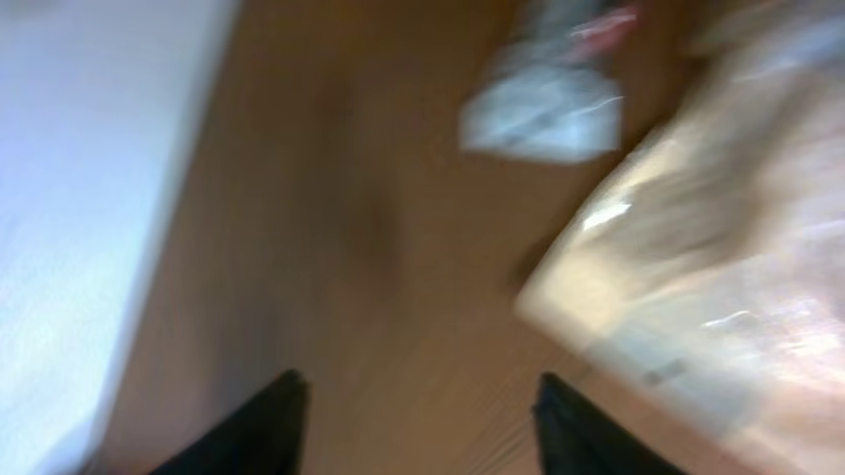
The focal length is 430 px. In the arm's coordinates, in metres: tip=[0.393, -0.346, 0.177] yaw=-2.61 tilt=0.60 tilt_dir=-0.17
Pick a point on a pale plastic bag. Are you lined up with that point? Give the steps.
Pale plastic bag: pixel (699, 290)
Spot straight below the gripper: (563, 280)
Gap right in the picture ≈ 0.068 m
Gap up in the picture ≈ 0.002 m
Picture right, in the arm's axes = (cos(yaw), sin(yaw)) = (cos(-2.61), sin(-2.61)) = (-0.862, -0.507)
Picture up, in the arm's axes = (-sin(yaw), cos(yaw)) = (0.507, -0.862)
Move = gap right × picture right + gap up × picture up = 0.068 × (-0.862, -0.507) + 0.002 × (0.507, -0.862) = (-0.058, -0.036) m
New position = tip + move = (0.393, -0.346) + (-0.058, -0.036) = (0.335, -0.382) m
Length of the move = √((-0.058)² + (-0.036)²) = 0.068 m
Lined up (within 0.02 m)? 0.068 ≥ 0.02, so no
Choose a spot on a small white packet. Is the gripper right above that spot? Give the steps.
Small white packet: pixel (544, 112)
Spot straight below the gripper: (563, 280)
Gap right in the picture ≈ -0.013 m
Gap up in the picture ≈ 0.100 m
Picture right, in the arm's axes = (cos(yaw), sin(yaw)) = (cos(-2.61), sin(-2.61)) = (-0.862, -0.507)
Picture up, in the arm's axes = (-sin(yaw), cos(yaw)) = (0.507, -0.862)
Move = gap right × picture right + gap up × picture up = -0.013 × (-0.862, -0.507) + 0.100 × (0.507, -0.862) = (0.062, -0.080) m
New position = tip + move = (0.393, -0.346) + (0.062, -0.080) = (0.455, -0.426) m
Length of the move = √(0.062² + (-0.080)²) = 0.101 m
Lined up (within 0.02 m)? 0.101 ≥ 0.02, so no
